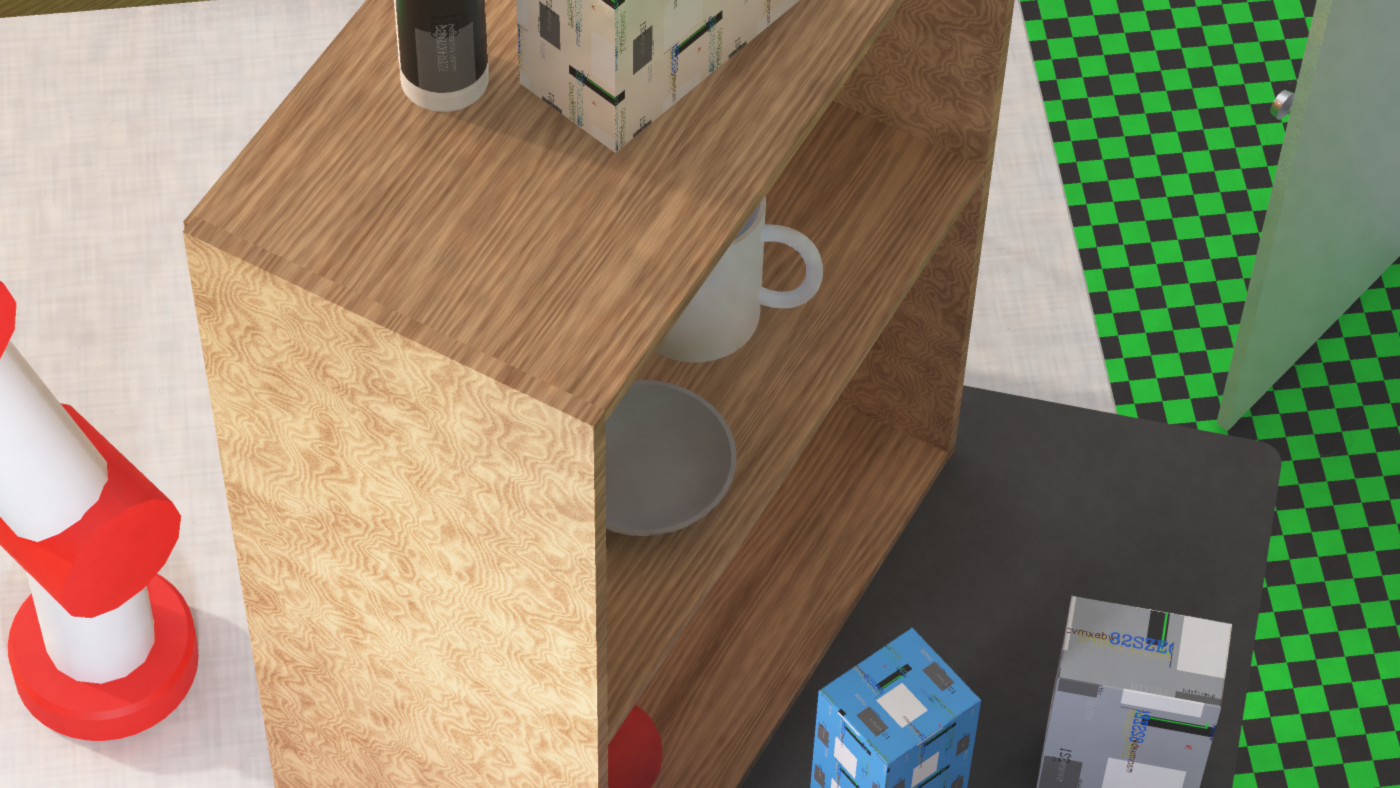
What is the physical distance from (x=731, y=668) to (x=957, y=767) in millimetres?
231

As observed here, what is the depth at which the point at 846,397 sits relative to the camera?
247.6cm

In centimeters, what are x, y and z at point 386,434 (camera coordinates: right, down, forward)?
(-16.0, 2.1, 181.5)

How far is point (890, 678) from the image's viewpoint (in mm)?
2135

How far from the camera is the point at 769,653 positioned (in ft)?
7.765

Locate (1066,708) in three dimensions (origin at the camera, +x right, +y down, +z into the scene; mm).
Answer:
(228, 196, 2209)

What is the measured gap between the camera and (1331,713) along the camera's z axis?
334.8 centimetres

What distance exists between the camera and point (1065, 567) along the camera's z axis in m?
2.423

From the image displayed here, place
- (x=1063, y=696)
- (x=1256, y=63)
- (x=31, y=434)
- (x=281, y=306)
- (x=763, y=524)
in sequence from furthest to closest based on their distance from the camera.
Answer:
(x=1256, y=63), (x=763, y=524), (x=1063, y=696), (x=31, y=434), (x=281, y=306)

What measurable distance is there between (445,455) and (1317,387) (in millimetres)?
1920

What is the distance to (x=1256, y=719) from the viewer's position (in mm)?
3343

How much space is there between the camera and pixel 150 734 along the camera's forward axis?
2.337m

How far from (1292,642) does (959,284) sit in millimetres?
1194

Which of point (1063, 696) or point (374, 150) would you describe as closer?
point (374, 150)

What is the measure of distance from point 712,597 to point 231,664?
1.066 ft

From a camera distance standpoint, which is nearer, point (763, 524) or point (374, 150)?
point (374, 150)

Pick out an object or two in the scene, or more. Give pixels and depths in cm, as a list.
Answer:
- bowl [664,459]: 207.0 cm

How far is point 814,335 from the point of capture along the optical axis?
6.984ft
